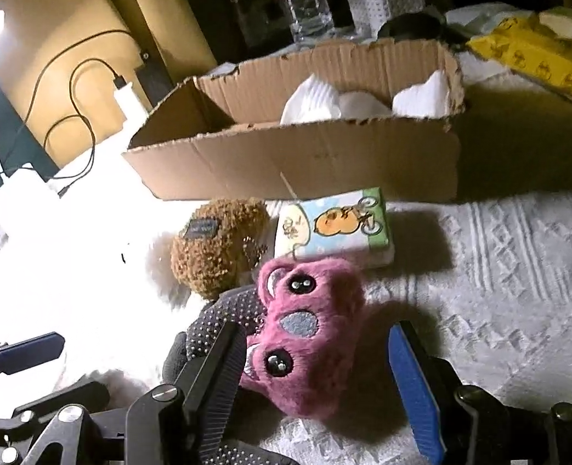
> Find the distance between the tissue pack at pixel column 338, row 225 and the surface at column 378, row 272.
[a] 3.5 centimetres
[b] 7.1 centimetres
[c] 14.4 centimetres
[d] 29.0 centimetres
a
> Range to the pink furry plush at pixel column 311, row 336?
[a] 6.9 centimetres
[b] 13.5 centimetres
[c] 26.6 centimetres
[d] 3.5 centimetres
b
> Find the depth of the brown fuzzy pouch at pixel column 217, row 248.
[a] 19.9 centimetres
[b] 11.0 centimetres
[c] 35.9 centimetres
[d] 6.1 centimetres
a
> What is the depth value of the tissue pack at pixel column 338, row 225?
[a] 8.4 centimetres
[b] 18.2 centimetres
b
